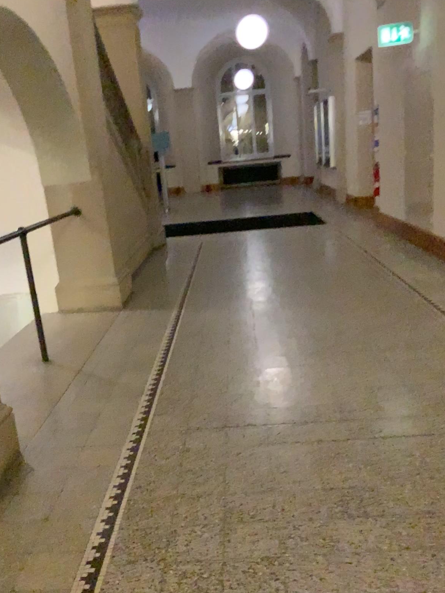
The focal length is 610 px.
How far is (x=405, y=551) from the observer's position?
202 centimetres

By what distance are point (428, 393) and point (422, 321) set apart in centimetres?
125

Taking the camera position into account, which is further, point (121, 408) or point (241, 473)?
point (121, 408)

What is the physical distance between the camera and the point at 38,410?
3319 mm

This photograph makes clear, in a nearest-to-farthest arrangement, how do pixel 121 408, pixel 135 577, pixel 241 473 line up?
pixel 135 577, pixel 241 473, pixel 121 408

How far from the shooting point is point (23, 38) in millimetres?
4211

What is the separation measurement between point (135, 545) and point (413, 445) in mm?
1296

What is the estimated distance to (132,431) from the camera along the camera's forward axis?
10.0 ft

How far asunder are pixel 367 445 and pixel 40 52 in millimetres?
3623

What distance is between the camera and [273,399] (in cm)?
329

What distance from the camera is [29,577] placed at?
79.5 inches

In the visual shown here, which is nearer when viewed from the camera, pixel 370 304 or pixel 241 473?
pixel 241 473

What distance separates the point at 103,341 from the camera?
452 centimetres

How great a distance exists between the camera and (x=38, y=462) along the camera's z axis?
2.79 meters

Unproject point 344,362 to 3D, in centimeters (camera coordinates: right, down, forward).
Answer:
(75, 40, 373)

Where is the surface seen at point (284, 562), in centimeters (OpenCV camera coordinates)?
(21, 88, 200)

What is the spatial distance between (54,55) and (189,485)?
11.7 feet

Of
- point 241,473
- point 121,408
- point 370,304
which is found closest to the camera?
point 241,473

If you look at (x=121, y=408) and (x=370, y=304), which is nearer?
(x=121, y=408)

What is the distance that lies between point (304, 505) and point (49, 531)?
97 cm

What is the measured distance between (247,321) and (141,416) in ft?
5.35

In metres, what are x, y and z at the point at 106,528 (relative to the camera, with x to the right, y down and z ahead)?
(-0.43, 0.87, 2.26)

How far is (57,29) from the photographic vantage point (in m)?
4.61
